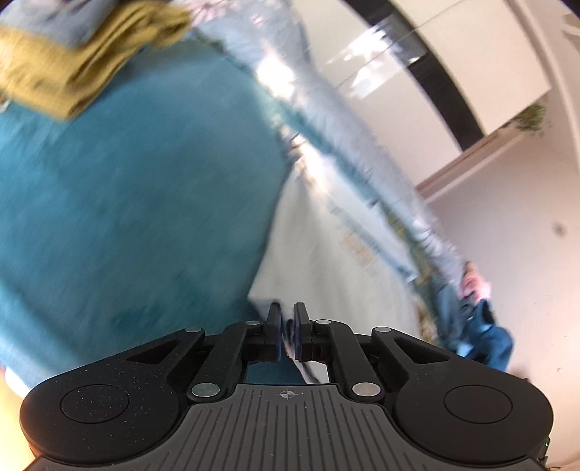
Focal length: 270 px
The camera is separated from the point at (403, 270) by 532mm.
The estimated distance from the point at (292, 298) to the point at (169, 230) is 119mm.
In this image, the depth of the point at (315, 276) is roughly 279mm.
